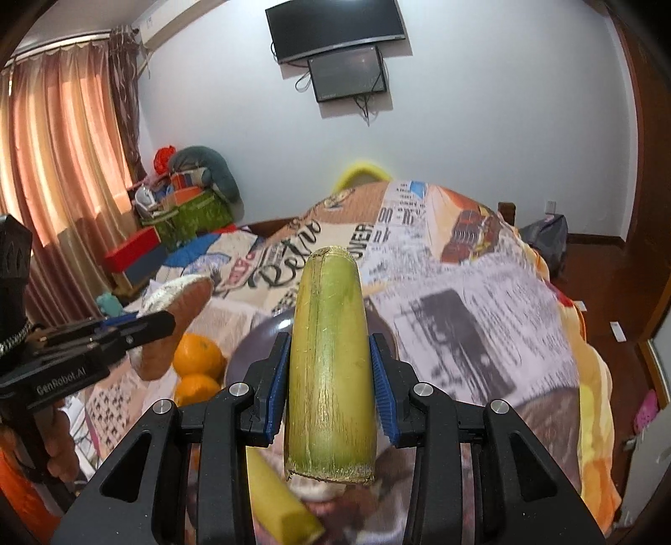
Pixel (x=297, y=416) from pixel (x=390, y=481), distance? Use cm. Format: JSON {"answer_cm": 14.5}
Pick the nearer of pixel (x=430, y=171) and pixel (x=390, y=481). Format: JSON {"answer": "pixel (x=390, y=481)"}
When you look at this photo, can you tell me which of the two, pixel (x=220, y=362) or pixel (x=253, y=227), is positioned farther away from the camera that took it? Format: JSON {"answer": "pixel (x=253, y=227)"}
Measure the straight-line distance from pixel (x=253, y=227) to pixel (x=430, y=171). Use cm. Format: JSON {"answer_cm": 102.8}
